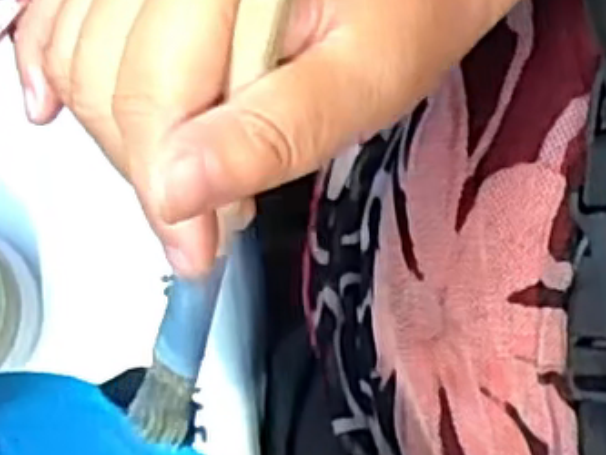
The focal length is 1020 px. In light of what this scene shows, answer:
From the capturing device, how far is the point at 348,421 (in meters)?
0.472

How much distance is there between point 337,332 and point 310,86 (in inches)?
10.95

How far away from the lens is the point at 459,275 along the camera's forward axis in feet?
1.033

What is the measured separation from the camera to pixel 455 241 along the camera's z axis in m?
0.318

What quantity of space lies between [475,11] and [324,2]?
5.1 centimetres

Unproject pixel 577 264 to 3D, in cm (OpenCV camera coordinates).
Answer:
(7.6, 1.0, 28.2)

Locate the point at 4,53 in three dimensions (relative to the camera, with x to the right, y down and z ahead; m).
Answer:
(-0.145, -0.085, 0.501)

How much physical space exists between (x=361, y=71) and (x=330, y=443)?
285 millimetres

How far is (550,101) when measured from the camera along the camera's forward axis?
0.301m

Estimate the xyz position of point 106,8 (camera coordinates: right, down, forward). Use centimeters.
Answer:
(-4.6, -5.2, 24.1)

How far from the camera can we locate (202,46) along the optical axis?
22.2 centimetres

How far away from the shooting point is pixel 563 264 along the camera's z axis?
285mm

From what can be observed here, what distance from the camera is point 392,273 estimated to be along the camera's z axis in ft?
1.134

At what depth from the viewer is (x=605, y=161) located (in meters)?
0.285

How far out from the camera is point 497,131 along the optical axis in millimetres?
311
